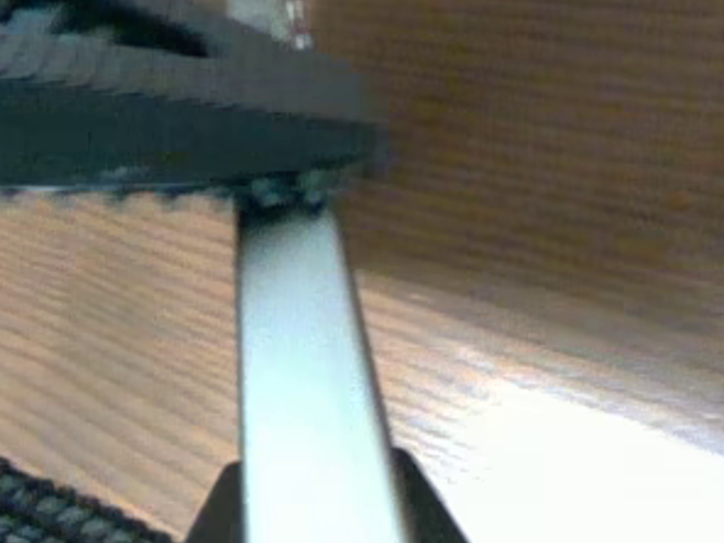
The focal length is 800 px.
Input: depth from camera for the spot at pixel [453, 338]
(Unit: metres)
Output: 0.172 metres.
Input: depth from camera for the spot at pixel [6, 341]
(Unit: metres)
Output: 0.244 metres.
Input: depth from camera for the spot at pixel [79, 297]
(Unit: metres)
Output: 0.228 metres.
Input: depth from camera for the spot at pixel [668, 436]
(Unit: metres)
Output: 0.151 metres.
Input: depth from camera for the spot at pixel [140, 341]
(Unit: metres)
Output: 0.216 metres.
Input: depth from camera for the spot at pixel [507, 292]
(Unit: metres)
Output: 0.167 metres.
